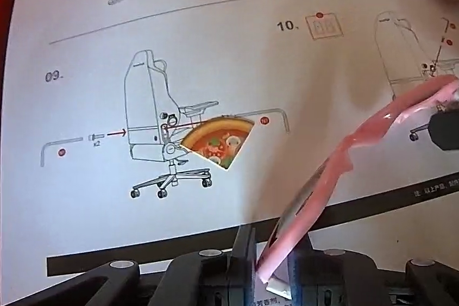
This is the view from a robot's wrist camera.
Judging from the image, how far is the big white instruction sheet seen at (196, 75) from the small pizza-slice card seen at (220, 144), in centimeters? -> Looks like 4 cm.
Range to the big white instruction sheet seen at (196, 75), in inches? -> Roughly 8 in.
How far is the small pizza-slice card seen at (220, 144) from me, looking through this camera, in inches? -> It's 7 in away.
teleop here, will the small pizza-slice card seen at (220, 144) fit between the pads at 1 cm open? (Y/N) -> N.
